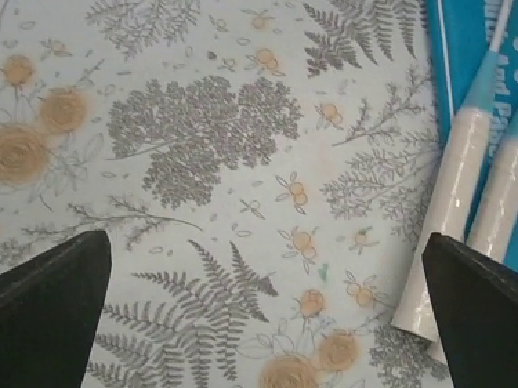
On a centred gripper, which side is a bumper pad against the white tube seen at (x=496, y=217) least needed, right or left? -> left
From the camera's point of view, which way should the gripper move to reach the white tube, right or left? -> right
